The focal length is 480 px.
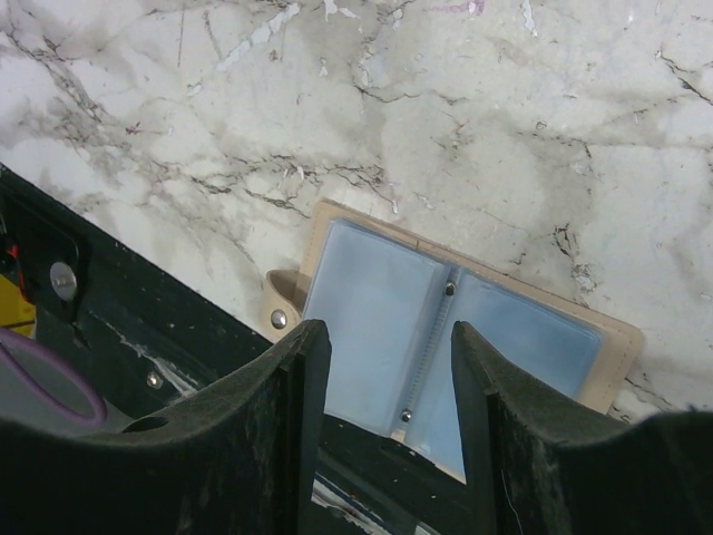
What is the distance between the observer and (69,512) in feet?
0.148

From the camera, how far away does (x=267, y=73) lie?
9.74 inches

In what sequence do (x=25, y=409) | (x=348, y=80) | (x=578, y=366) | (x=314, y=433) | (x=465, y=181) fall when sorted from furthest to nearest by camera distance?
(x=25, y=409) > (x=348, y=80) > (x=465, y=181) > (x=578, y=366) > (x=314, y=433)

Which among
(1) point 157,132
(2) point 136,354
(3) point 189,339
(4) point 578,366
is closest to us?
(4) point 578,366

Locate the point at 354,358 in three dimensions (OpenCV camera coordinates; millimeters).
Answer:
(0, 43, 232)

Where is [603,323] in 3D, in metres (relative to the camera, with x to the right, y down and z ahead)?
(0.100, 0.023, 0.186)

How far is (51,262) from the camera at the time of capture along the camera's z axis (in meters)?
0.369

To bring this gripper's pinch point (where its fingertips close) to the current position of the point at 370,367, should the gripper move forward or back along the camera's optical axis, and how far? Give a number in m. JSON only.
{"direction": "forward", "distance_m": 0.082}

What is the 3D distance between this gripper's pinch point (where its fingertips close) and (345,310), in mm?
80

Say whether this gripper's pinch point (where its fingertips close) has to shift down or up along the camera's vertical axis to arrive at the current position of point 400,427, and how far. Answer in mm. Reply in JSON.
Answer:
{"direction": "down", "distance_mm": 60}

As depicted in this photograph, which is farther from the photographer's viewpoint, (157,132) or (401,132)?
(157,132)

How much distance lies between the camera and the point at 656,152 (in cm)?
16.5

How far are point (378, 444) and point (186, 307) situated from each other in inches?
5.83

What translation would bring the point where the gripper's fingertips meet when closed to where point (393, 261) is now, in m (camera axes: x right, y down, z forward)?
(0.007, -0.023, 0.068)

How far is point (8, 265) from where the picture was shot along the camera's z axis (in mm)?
394

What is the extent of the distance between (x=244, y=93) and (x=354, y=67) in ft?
0.220

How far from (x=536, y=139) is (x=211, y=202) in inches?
7.23

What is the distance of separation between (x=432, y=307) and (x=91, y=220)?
0.256m

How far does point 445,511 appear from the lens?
247 millimetres

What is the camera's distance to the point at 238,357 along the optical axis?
0.301 metres

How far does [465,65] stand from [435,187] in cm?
5.2

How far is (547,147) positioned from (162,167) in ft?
0.733

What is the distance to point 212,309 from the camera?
304 millimetres

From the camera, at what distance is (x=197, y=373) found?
32.2 centimetres

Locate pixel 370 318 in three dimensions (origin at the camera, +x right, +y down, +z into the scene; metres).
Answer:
(0.007, 0.023, 0.225)

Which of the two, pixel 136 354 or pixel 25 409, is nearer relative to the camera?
pixel 136 354

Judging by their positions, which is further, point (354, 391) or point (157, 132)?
point (157, 132)
